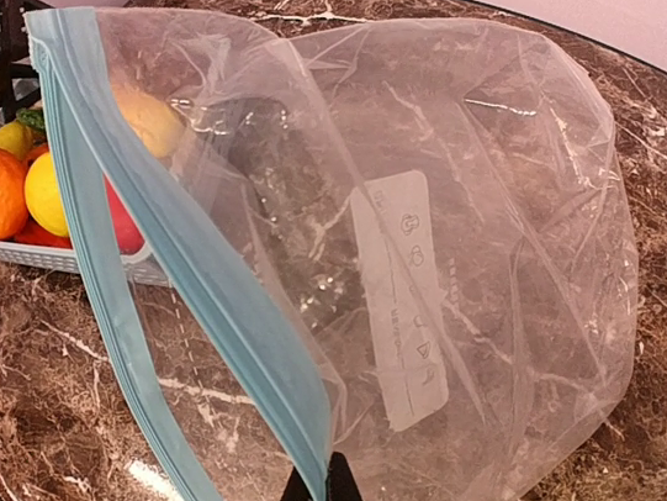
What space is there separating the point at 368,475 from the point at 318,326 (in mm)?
107

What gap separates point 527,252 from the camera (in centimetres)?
29.3

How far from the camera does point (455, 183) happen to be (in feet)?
1.055

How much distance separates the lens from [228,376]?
293 millimetres

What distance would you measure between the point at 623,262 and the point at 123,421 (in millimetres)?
414

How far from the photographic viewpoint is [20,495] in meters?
0.266

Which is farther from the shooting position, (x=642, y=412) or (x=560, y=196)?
(x=560, y=196)

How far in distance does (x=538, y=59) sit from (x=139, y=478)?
1.701 ft

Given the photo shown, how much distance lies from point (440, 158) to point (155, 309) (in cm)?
26.2

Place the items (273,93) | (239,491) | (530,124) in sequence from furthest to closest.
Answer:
(273,93) > (530,124) > (239,491)

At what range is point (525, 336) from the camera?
271mm

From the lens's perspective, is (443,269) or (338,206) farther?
(338,206)

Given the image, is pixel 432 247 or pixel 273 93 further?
pixel 273 93

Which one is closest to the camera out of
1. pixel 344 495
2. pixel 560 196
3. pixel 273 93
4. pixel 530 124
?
pixel 344 495

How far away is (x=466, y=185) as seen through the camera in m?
0.320

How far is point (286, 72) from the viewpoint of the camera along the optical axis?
0.378 m

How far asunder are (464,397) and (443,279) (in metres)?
0.084

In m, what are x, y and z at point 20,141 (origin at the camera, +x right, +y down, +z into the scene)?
(-0.289, -0.103, 0.308)

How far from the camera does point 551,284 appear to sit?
281mm

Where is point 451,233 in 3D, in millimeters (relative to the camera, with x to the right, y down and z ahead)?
(88, -12, 306)

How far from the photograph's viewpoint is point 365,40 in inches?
15.43

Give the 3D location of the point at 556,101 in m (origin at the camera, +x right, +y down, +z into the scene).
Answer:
(0.209, -0.139, 0.342)

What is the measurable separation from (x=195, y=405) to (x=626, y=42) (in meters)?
0.580
